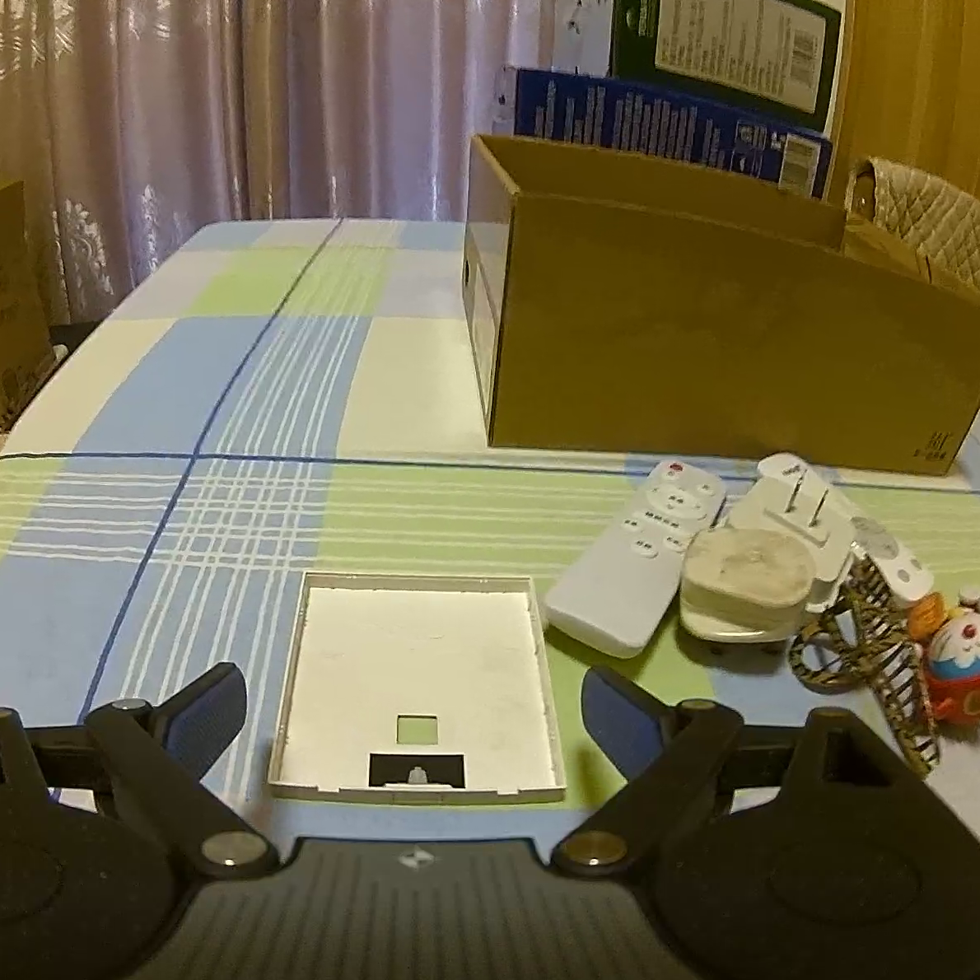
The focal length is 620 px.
> If the wrist camera were aimed at the white remote near 637,569, which way should it pan to aim at the patterned strap near 867,651, right or left?
right
> Printed on a clear overhead transparency and flipped over, which side of the white remote near 637,569 would the plug adapter near 793,511 show up on, right or left?
left
